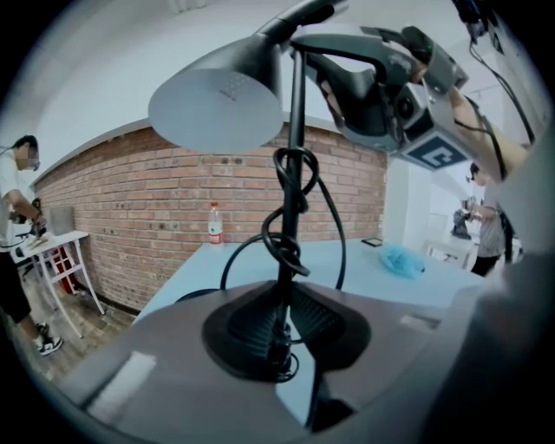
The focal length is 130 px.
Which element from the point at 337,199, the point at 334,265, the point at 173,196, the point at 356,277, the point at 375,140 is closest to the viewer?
the point at 375,140

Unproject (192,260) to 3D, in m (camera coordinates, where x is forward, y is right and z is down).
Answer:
(0.464, -0.346, 0.168)

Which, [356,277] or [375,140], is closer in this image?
[375,140]

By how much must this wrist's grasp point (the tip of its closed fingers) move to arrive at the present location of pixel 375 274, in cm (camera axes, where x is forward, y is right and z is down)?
(28.5, 35.0, 14.9)

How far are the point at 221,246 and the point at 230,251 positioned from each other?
53 mm

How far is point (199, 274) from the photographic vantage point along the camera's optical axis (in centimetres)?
38.3

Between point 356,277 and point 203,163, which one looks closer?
point 356,277

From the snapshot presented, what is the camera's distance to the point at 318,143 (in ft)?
2.218

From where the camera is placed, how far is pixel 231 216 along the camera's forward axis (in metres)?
0.670

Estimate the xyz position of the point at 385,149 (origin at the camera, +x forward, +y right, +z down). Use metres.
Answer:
(0.106, 0.116, -0.075)

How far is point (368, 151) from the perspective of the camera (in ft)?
2.420

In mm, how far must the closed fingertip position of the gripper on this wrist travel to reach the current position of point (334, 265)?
447

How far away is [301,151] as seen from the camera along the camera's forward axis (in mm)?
93

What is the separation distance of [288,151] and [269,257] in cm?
51.2

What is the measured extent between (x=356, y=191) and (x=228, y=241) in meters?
0.847

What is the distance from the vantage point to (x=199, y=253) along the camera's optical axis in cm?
53.1

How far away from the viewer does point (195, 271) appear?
39.4 centimetres

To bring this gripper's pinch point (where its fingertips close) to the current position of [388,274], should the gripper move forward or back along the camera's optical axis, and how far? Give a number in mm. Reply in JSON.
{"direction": "forward", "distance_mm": 270}

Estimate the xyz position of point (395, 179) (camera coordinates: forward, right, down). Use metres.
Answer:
(0.725, 0.847, -0.290)

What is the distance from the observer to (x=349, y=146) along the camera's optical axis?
708 mm

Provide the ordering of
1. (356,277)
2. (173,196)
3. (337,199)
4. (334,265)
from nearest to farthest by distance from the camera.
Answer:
(356,277), (334,265), (173,196), (337,199)

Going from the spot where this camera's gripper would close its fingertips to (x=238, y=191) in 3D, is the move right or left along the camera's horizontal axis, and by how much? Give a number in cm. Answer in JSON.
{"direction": "left", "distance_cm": 21.2}

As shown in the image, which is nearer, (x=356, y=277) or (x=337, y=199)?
(x=356, y=277)

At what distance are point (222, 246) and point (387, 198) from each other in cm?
115.5

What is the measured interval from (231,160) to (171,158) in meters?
0.344

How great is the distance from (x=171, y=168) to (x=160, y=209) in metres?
0.235

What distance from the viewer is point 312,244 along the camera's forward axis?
704 mm
